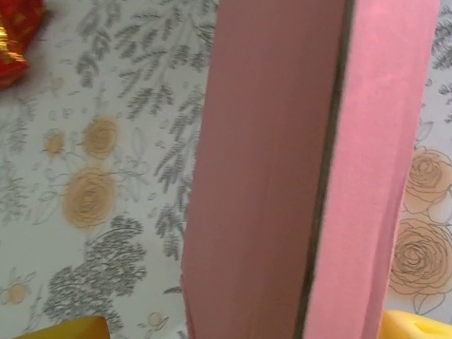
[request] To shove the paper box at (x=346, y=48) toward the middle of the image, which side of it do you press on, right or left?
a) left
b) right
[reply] b
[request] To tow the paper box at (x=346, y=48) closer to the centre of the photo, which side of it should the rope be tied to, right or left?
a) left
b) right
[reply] a
